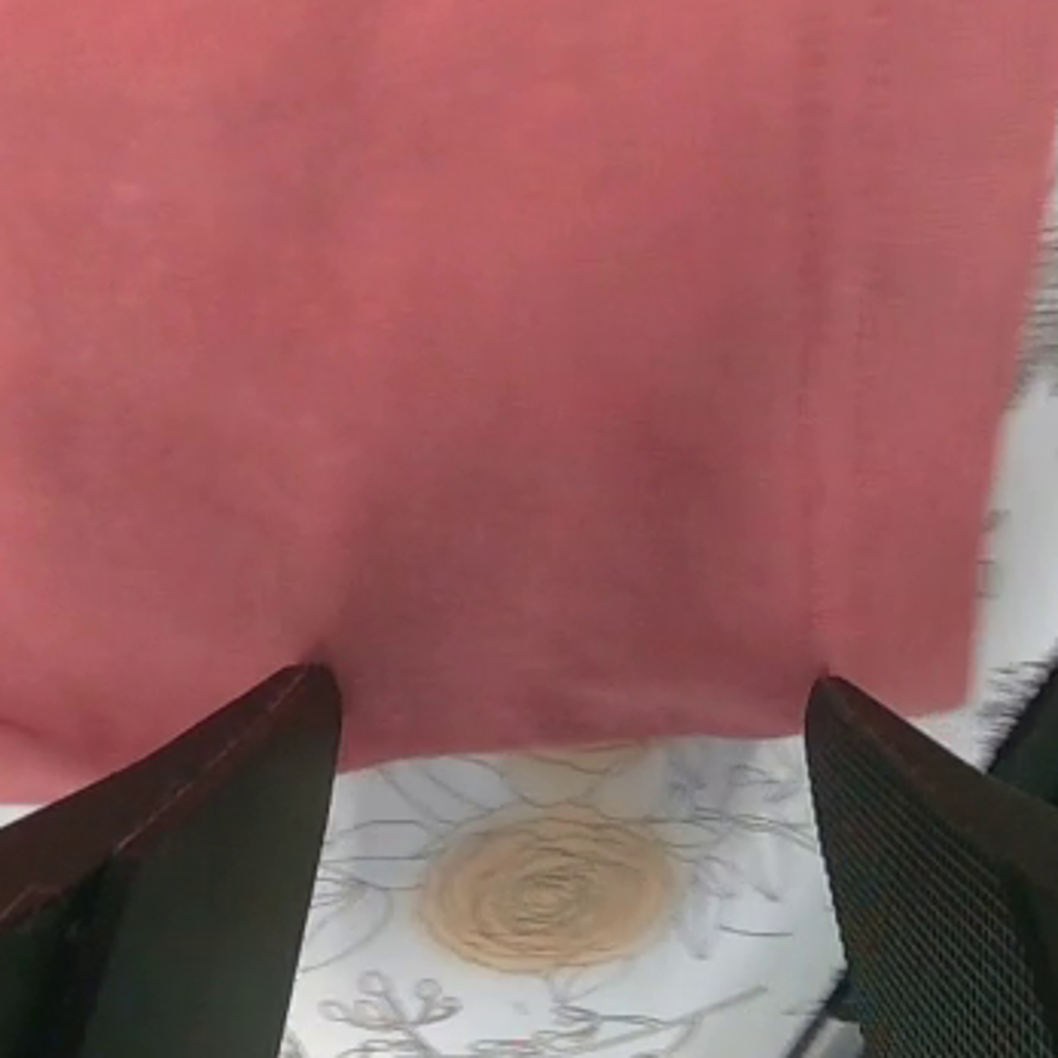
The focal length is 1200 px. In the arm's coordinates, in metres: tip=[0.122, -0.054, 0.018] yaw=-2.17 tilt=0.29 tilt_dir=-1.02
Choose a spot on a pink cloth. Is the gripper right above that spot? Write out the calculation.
Pink cloth: at (446, 251)
Going straight down, the gripper lands at: (558, 671)
Offset right in the picture ≈ -0.012 m
Offset up in the picture ≈ 0.056 m
Picture right, in the arm's axes = (cos(yaw), sin(yaw)) = (cos(-2.17), sin(-2.17)) = (-0.564, -0.826)
Picture up, in the arm's axes = (-sin(yaw), cos(yaw)) = (0.826, -0.564)
Move = offset right · picture right + offset up · picture up = -0.012 · (-0.564, -0.826) + 0.056 · (0.826, -0.564) = (0.053, -0.022) m
Goal = tip + move = (0.122, -0.054) + (0.053, -0.022) = (0.175, -0.076) m
Length of the move = √(0.053² + (-0.022)²) = 0.057 m
Lined up (within 0.02 m)? 0.057 ≥ 0.02, so no
